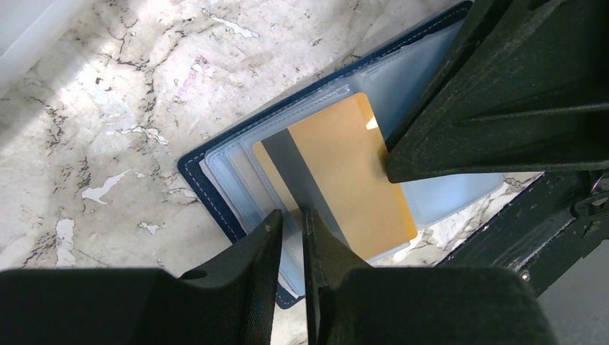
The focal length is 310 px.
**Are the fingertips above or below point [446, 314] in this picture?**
above

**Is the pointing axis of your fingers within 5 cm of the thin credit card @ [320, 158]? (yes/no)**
yes

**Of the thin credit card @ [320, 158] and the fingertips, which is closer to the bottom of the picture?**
the fingertips

